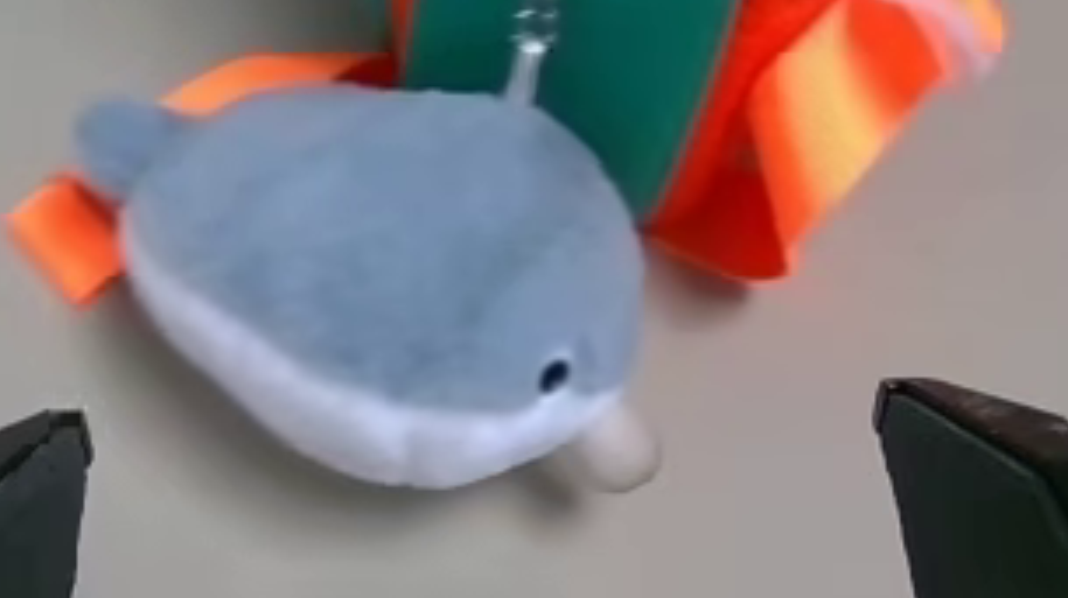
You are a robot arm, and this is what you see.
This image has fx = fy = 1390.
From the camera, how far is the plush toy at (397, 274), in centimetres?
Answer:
about 21.1 cm
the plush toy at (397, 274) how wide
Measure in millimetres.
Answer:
about 82 mm
